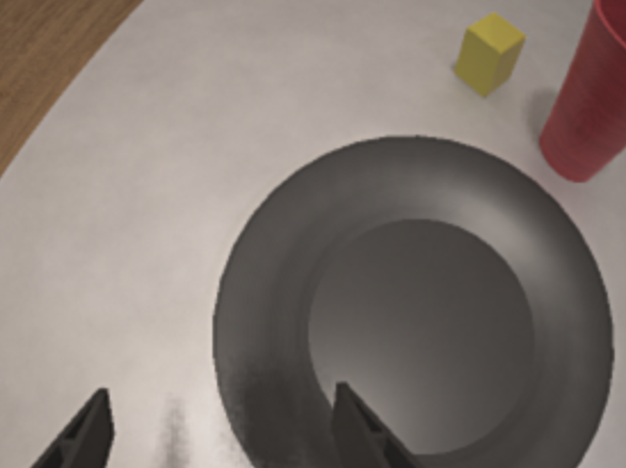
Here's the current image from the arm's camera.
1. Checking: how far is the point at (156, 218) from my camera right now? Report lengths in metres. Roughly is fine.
0.26 metres
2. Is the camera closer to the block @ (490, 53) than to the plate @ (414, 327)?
no
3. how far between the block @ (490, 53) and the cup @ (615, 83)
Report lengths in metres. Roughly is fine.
0.09 metres
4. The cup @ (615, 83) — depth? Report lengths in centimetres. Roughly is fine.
19 centimetres
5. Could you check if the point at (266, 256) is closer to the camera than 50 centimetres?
yes
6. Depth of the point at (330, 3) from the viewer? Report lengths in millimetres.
334 millimetres
